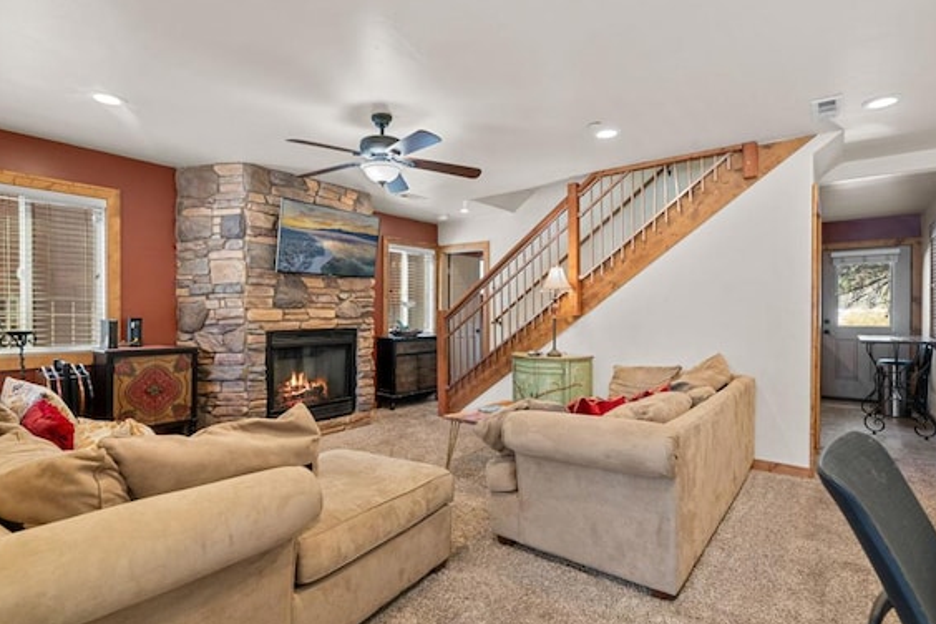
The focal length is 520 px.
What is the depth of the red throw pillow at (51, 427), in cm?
191.1
